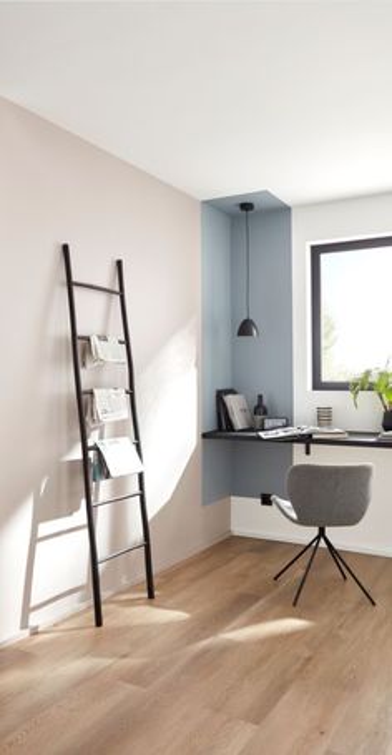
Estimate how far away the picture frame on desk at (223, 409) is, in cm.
476.6
